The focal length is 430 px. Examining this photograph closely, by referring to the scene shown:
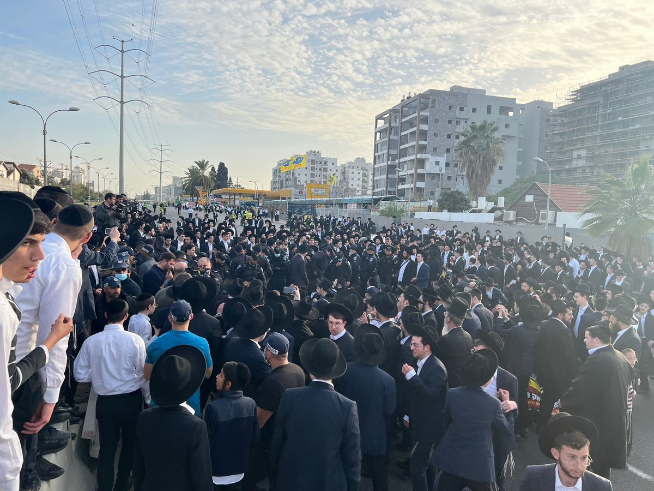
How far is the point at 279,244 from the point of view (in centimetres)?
1332

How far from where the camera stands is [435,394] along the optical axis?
14.0 ft

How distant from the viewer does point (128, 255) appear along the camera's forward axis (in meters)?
7.16

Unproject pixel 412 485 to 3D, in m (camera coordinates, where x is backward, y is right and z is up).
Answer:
(-4.81, 0.95, -2.67)

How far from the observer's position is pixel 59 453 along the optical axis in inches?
148

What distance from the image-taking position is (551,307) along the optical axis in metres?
6.53

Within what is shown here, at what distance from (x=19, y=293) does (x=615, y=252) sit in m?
19.1

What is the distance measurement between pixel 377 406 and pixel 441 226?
2999 cm

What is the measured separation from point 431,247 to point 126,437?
14139 millimetres

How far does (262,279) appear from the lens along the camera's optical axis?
9938mm

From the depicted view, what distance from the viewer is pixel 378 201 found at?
60.4 metres

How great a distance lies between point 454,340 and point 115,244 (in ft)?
15.0

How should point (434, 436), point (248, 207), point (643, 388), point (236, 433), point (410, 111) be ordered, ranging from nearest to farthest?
point (236, 433) < point (434, 436) < point (643, 388) < point (248, 207) < point (410, 111)

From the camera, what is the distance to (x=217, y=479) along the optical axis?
3.69 meters

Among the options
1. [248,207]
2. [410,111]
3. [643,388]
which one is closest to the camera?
[643,388]

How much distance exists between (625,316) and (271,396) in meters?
5.03

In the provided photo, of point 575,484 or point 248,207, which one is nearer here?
point 575,484

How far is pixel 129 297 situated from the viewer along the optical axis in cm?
592

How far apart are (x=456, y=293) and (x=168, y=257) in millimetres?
5177

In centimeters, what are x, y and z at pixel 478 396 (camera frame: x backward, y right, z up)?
(-380, 133, -133)

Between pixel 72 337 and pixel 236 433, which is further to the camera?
pixel 72 337

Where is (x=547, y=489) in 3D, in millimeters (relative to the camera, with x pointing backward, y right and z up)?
(-2949, 1509, -1670)

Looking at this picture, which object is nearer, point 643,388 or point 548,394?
point 548,394
